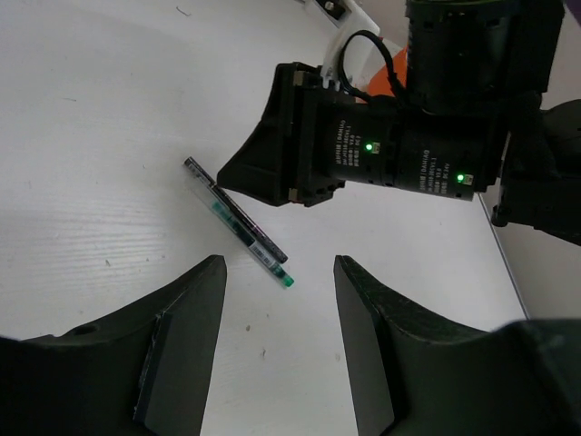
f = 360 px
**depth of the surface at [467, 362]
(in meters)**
about 0.043 meters

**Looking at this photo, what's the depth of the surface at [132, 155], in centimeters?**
about 31.5 centimeters

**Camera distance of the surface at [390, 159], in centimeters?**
about 22.7 centimeters

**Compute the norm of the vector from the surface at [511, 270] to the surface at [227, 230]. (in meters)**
about 0.608 meters

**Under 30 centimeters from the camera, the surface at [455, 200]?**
no

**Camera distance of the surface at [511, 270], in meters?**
about 0.691 meters

